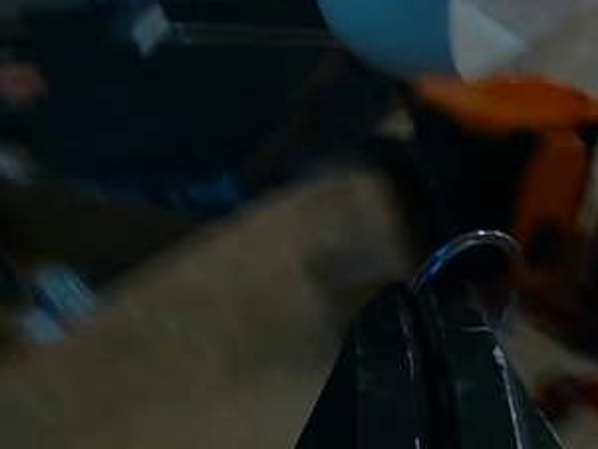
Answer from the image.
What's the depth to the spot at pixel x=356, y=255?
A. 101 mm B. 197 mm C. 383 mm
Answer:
C
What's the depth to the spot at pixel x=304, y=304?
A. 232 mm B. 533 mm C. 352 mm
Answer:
C
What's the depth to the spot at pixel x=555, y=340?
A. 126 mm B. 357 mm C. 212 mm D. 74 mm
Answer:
B
